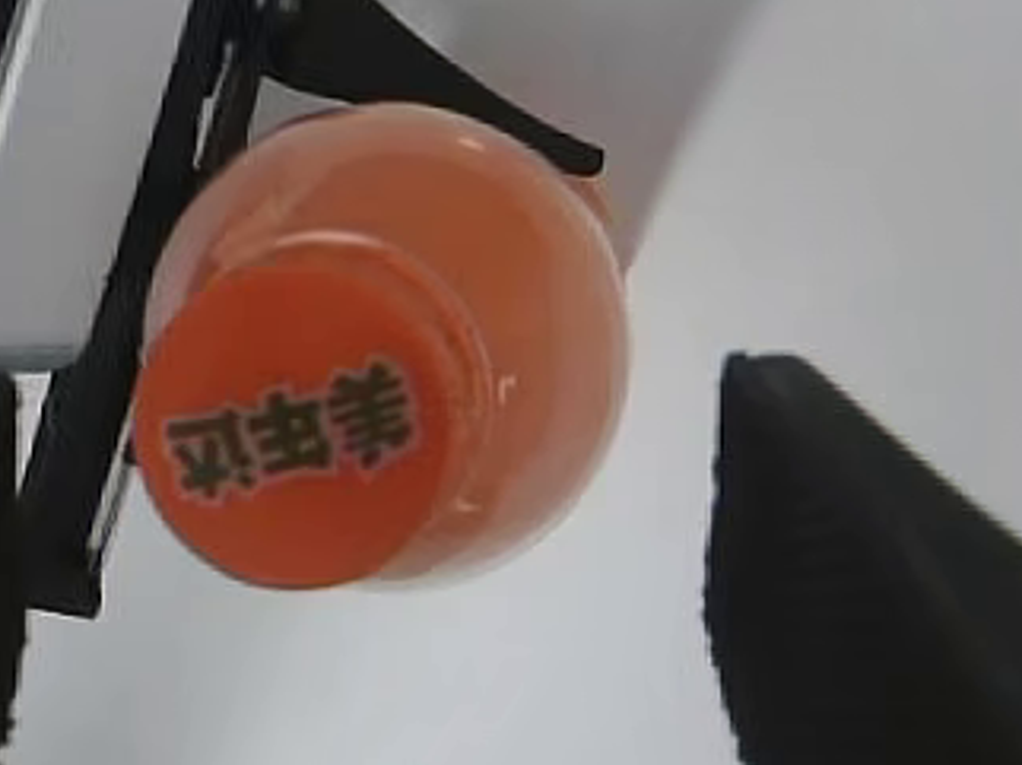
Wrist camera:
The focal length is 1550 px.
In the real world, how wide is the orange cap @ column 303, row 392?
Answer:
30mm
